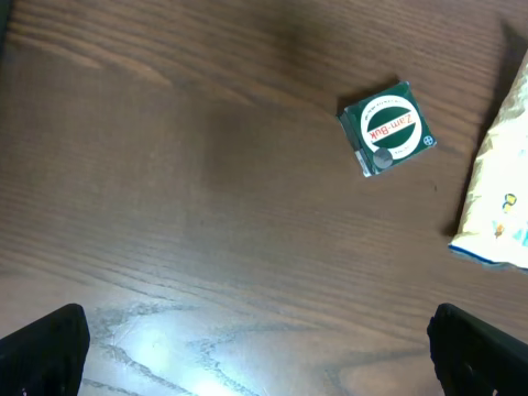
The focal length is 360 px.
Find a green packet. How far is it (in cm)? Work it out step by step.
Location: (388, 133)
Endpoints: (352, 145), (420, 113)
Span in the image = √((420 - 352)² + (145 - 113)²) = 75 px
Real span ≈ 6.5 cm
Distance = focal length · real span / span in the image = 360 · 6.5 / 75 = 31.2 cm
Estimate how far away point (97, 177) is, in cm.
30.0
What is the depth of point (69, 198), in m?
0.296
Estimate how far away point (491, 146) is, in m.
0.310
